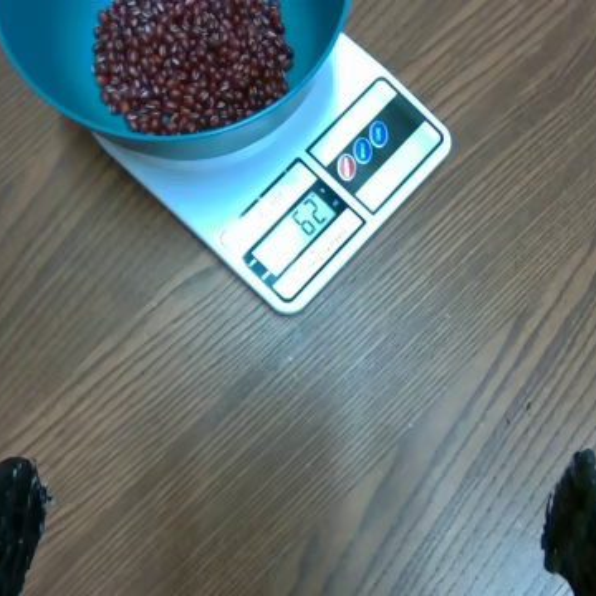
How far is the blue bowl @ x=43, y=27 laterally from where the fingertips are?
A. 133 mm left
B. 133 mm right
A. 133 mm left
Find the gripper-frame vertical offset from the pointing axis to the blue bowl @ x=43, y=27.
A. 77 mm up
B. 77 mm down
A. 77 mm up
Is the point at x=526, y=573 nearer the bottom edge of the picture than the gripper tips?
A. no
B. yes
B. yes
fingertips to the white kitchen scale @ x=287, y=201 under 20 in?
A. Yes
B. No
A. Yes
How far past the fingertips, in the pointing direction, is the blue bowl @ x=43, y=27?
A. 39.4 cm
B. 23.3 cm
B. 23.3 cm
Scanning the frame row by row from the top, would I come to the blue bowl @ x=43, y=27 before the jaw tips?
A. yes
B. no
A. yes
